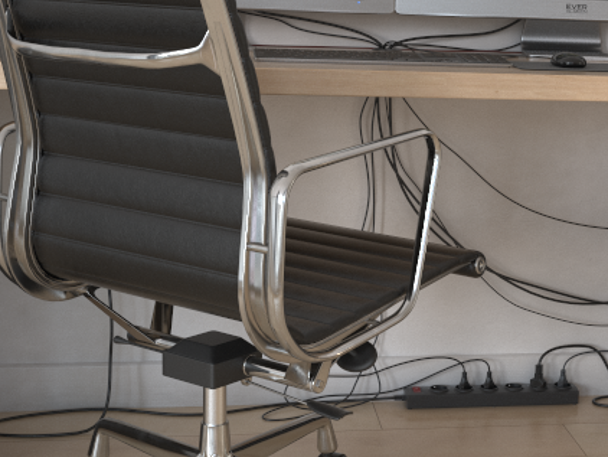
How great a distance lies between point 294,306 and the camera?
1809 mm

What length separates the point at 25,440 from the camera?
253 cm

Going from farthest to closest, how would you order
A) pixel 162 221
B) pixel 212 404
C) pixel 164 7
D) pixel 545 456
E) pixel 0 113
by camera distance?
pixel 0 113 → pixel 545 456 → pixel 212 404 → pixel 162 221 → pixel 164 7

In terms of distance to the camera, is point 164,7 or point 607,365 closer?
point 164,7

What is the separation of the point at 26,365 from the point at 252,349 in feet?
2.90

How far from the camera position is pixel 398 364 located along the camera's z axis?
8.85 feet

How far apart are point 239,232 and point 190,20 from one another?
0.28 m

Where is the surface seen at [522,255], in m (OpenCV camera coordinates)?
(0.47, 0.06, 2.72)

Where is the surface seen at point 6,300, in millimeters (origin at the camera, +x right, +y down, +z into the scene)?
(-589, 144, 2662)

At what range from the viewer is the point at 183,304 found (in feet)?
5.89

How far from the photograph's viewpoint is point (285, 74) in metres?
2.01

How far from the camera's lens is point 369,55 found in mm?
2207

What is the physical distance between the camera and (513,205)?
2692 millimetres

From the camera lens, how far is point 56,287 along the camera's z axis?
200 centimetres

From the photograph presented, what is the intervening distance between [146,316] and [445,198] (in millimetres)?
664

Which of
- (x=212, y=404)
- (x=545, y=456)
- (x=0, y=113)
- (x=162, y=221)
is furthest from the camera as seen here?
(x=0, y=113)

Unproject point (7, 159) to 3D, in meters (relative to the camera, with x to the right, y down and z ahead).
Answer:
(-0.57, -0.14, 2.61)

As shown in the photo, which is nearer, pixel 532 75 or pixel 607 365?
pixel 532 75

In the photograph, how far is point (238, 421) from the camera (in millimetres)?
2626

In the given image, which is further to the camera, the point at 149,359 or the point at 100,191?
the point at 149,359

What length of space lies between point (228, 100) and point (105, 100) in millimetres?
253

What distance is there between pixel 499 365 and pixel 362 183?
0.50 meters

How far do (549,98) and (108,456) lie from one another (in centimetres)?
97
